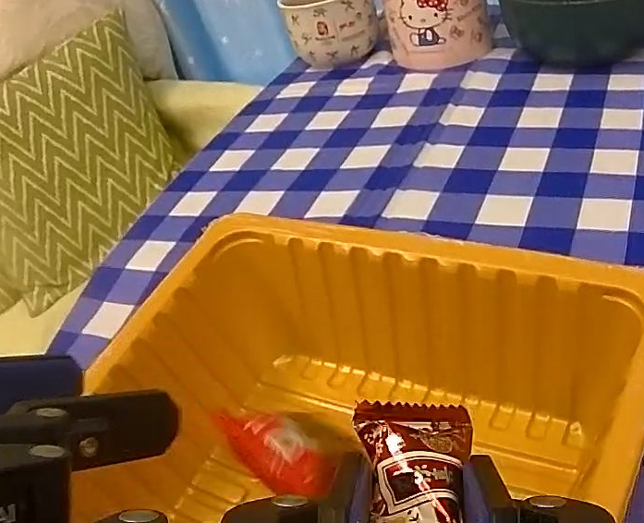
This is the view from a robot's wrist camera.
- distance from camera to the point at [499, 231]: 36.1 centimetres.
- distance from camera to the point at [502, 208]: 37.7 centimetres.
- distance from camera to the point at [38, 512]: 12.3 centimetres.
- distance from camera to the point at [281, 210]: 44.3 centimetres.
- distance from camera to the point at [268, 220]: 32.0 centimetres.
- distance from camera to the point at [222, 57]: 125.7 centimetres.
